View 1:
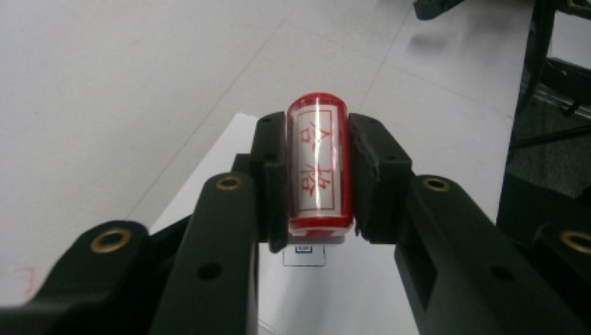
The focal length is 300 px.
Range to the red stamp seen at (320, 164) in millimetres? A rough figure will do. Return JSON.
{"estimate_mm": 102}

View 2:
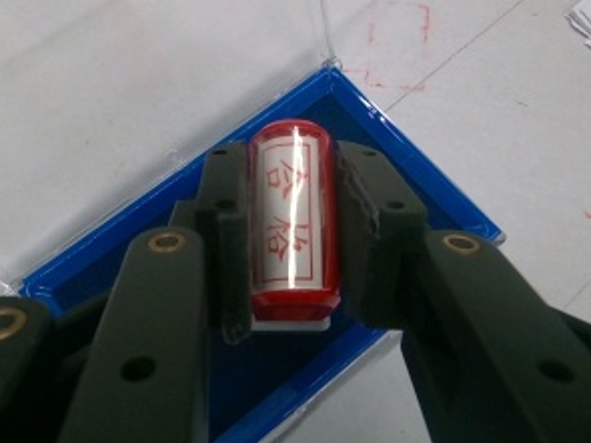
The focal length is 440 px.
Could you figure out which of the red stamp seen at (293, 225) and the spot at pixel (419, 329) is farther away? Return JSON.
{"estimate": "red stamp seen at (293, 225)"}

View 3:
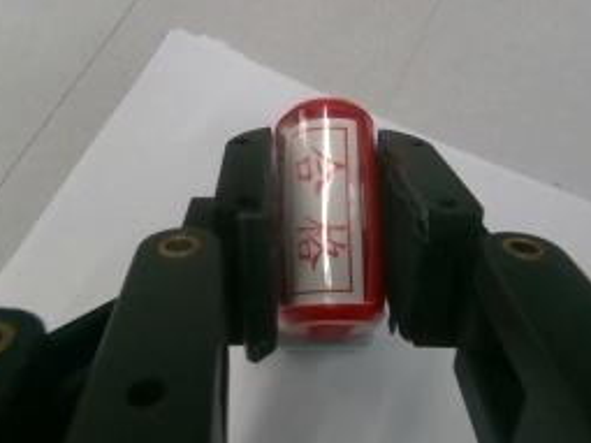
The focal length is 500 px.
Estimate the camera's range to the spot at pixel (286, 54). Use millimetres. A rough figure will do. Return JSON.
{"estimate_mm": 164}

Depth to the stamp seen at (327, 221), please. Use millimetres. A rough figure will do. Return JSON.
{"estimate_mm": 102}

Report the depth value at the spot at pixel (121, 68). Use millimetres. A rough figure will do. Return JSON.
{"estimate_mm": 160}

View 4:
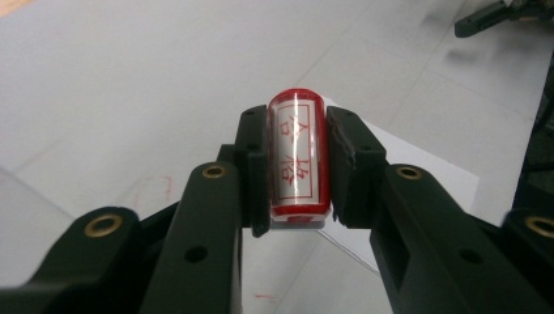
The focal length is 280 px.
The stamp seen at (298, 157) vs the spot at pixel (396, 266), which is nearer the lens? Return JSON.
{"estimate": "spot at pixel (396, 266)"}

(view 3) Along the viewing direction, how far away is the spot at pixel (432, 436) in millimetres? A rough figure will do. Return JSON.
{"estimate_mm": 128}

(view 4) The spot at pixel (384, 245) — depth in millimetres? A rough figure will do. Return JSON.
{"estimate_mm": 78}

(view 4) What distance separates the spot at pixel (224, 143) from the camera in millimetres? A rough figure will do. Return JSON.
{"estimate_mm": 234}

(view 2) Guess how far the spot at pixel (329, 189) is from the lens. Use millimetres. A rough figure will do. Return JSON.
{"estimate_mm": 108}

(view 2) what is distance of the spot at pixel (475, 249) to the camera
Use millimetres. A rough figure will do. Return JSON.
{"estimate_mm": 81}

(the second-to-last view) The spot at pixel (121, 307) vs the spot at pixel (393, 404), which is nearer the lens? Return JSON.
{"estimate": "spot at pixel (121, 307)"}

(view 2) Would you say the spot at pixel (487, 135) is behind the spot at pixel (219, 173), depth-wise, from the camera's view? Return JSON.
{"estimate": true}

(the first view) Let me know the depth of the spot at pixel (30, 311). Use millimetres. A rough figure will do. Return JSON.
{"estimate_mm": 42}

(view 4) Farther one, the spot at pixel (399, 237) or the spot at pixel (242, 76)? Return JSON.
{"estimate": "spot at pixel (242, 76)"}

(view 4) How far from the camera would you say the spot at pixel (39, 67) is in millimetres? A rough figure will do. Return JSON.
{"estimate_mm": 267}

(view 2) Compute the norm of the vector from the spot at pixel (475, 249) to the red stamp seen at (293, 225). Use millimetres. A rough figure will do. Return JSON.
{"estimate_mm": 39}

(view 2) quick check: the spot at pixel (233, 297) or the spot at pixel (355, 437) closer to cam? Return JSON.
{"estimate": "spot at pixel (233, 297)"}

